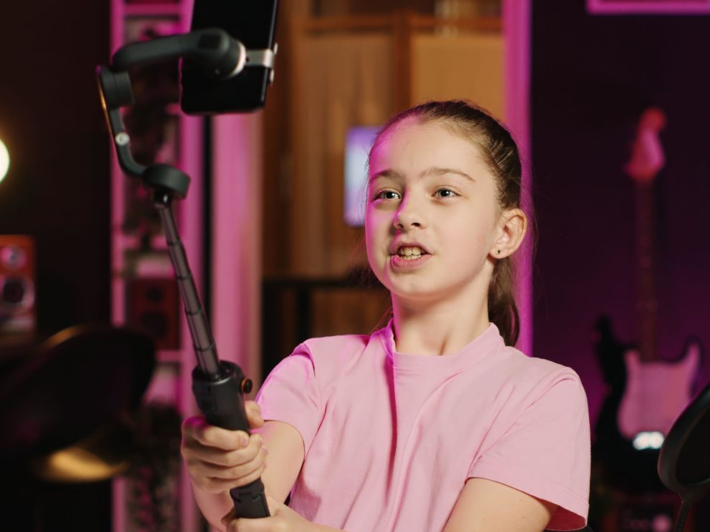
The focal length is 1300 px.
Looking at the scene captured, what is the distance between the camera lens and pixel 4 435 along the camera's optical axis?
346 centimetres

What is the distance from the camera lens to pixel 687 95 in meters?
4.69

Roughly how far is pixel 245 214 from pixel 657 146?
145 centimetres

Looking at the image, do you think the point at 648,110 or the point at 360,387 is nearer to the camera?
the point at 360,387

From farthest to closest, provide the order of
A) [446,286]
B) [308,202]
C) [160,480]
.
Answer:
1. [308,202]
2. [160,480]
3. [446,286]

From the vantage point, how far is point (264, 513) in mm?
927

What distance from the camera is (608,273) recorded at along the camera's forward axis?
15.5 ft

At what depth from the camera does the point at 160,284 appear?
4317mm

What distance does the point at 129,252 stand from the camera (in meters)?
4.30

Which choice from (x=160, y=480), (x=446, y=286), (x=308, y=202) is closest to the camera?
(x=446, y=286)

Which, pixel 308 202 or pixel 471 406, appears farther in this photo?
pixel 308 202

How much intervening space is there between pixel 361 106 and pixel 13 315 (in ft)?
10.8

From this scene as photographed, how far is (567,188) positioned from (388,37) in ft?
9.10

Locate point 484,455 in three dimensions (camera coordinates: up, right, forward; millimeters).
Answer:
(-177, 120, 1203)

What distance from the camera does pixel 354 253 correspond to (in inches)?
64.3

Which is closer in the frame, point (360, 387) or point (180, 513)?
point (360, 387)

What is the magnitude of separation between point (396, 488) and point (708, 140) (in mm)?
3694

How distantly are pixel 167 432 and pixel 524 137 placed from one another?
1.71 metres

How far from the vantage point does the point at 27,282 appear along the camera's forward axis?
4.33 meters

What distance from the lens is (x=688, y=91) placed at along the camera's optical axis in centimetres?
469

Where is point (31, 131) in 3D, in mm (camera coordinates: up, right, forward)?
(463, -1112, 4474)

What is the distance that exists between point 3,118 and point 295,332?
105 inches

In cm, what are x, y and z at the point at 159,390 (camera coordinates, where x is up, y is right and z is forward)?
(-41, -65, 430)
